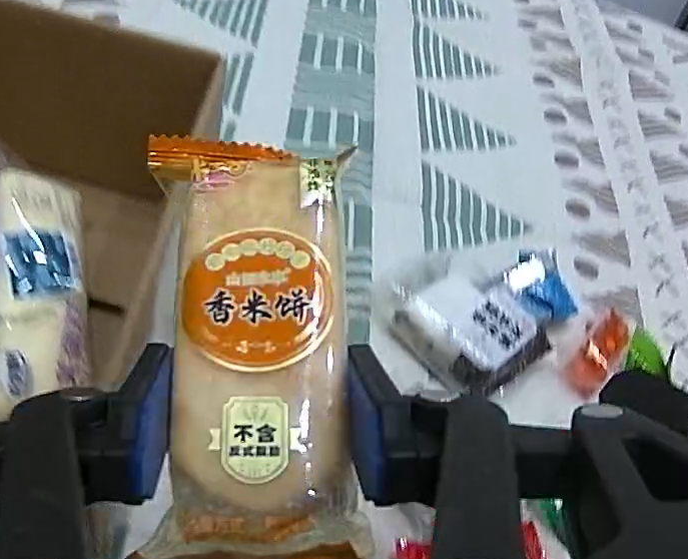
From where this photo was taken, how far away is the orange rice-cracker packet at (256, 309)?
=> 14.0 cm.
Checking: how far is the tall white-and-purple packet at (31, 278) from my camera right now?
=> 26.2 cm.
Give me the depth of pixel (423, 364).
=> 34.3 cm.
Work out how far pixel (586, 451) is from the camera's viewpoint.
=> 9.1 cm.
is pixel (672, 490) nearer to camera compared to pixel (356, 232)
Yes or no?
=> Yes.
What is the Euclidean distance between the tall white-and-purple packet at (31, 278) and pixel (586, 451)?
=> 22.7 cm.
